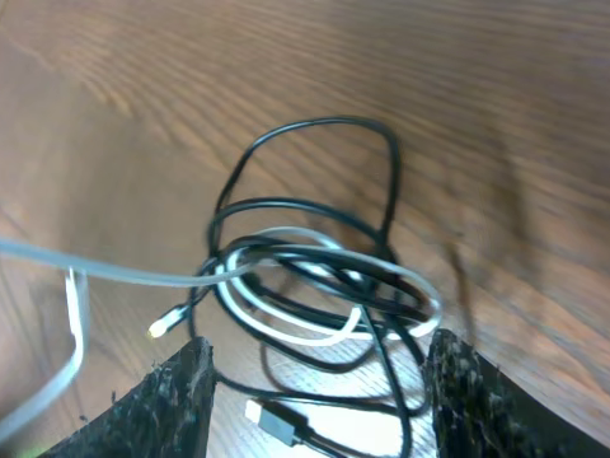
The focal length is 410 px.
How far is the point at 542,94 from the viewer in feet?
0.698

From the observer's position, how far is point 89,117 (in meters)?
0.463

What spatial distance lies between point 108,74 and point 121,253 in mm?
218

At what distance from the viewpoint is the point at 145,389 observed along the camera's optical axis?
0.225 ft

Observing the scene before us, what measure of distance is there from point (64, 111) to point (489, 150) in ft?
1.617

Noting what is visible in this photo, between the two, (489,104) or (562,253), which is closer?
(562,253)

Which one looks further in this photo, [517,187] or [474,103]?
[474,103]

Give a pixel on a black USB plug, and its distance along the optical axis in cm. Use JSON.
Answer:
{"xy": [277, 420], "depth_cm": 25.4}

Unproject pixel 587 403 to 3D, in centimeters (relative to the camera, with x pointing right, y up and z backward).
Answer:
(12.4, -7.7, -17.7)

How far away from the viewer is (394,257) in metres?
0.238

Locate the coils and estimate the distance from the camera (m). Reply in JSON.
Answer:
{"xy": [314, 280], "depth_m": 0.215}

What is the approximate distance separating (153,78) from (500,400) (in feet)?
1.404

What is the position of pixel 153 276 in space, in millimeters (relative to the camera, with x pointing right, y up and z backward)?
(-122, -38, -333)

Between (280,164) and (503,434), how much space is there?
0.256 meters

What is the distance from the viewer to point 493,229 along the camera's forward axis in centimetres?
21.3

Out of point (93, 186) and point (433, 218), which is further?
point (93, 186)

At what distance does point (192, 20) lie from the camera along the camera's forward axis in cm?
39.5

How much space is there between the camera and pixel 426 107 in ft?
0.810

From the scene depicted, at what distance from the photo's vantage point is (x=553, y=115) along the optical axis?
208mm
